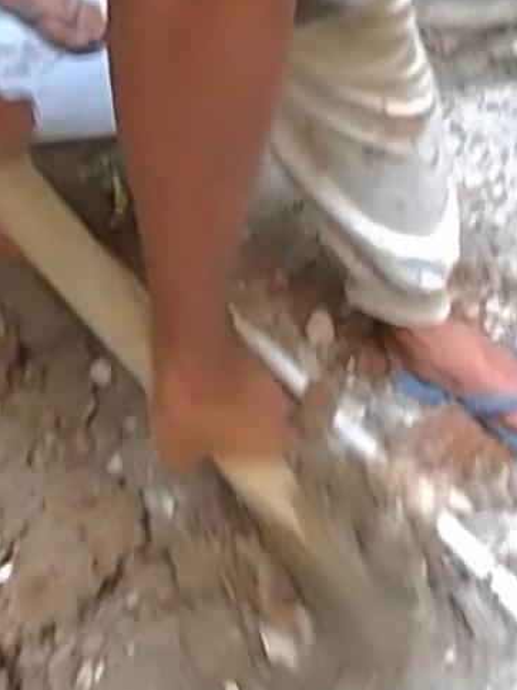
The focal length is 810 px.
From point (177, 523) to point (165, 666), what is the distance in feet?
0.381

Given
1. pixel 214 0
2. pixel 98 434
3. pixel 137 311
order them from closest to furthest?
1. pixel 214 0
2. pixel 137 311
3. pixel 98 434

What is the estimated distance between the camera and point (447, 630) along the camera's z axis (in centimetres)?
71.6

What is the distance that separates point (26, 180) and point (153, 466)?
347 millimetres

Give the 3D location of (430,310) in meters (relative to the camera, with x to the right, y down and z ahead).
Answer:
(0.174, -0.036, 0.807)

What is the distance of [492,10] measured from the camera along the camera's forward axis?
0.964m

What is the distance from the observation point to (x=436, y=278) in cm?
76.2

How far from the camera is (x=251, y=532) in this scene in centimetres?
70.9

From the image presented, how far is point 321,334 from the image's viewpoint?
928 mm

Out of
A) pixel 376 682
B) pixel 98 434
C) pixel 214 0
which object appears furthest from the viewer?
pixel 98 434

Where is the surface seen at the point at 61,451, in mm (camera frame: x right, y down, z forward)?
(-185, 99, 793)

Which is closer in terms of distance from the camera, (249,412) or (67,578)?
(249,412)

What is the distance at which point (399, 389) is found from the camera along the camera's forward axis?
0.908 m

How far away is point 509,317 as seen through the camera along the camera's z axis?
0.940 m

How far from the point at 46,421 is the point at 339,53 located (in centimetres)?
45.6

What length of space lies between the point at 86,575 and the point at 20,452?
0.467ft

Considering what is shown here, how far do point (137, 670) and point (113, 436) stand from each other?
211 millimetres

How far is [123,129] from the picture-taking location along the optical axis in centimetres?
38.7

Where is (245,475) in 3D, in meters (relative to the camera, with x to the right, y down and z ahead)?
(-0.008, 0.091, 0.581)

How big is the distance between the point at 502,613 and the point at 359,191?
379 mm

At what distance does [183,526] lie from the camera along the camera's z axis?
73.9cm

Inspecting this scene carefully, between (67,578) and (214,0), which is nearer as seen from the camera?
(214,0)
